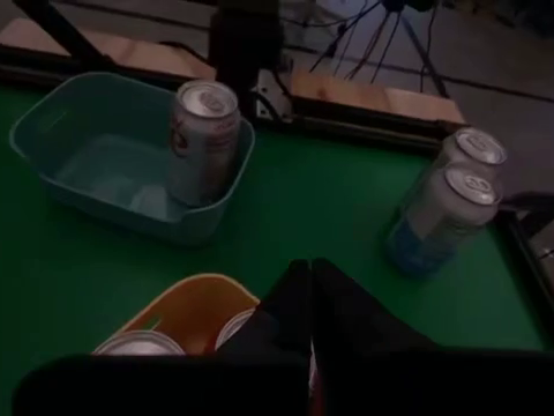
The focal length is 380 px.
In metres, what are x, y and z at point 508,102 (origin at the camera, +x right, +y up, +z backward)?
(1.775, 0.812, -2.928)

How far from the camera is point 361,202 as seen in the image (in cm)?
47.7

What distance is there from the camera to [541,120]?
2837 millimetres

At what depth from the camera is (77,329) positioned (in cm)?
30.4

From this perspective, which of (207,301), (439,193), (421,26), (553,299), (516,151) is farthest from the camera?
(421,26)

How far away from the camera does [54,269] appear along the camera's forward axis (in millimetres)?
333

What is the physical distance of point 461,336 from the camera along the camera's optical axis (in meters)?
0.382

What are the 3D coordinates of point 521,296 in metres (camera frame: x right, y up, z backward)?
(0.278, -0.101, -0.433)

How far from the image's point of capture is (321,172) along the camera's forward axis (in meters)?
0.498

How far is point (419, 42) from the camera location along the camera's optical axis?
3.109 metres

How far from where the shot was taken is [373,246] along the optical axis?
434mm

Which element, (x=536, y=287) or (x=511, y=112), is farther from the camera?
(x=511, y=112)

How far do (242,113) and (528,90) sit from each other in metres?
3.437

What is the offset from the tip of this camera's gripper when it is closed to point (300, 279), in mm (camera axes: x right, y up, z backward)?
(-1, 2, 21)

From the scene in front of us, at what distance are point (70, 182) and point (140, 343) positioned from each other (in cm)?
27.7

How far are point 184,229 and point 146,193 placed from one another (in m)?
0.094

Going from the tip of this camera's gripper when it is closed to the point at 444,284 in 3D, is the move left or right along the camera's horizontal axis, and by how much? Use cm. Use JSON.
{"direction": "right", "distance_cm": 17.9}

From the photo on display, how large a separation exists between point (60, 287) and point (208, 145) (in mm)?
182

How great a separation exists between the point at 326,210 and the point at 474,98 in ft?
9.564

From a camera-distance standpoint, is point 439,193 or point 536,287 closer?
point 439,193

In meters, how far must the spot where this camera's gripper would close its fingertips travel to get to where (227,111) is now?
0.253

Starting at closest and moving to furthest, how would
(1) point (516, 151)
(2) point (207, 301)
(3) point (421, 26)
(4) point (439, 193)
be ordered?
1. (2) point (207, 301)
2. (4) point (439, 193)
3. (1) point (516, 151)
4. (3) point (421, 26)

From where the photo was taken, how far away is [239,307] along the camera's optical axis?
27.7 cm

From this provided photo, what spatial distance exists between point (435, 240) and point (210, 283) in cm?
22.2

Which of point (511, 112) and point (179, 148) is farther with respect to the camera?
point (511, 112)

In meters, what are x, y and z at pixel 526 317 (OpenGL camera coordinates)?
(0.273, -0.120, -0.417)

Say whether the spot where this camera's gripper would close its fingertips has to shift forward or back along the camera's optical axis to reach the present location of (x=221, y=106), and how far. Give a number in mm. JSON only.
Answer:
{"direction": "forward", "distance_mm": 225}
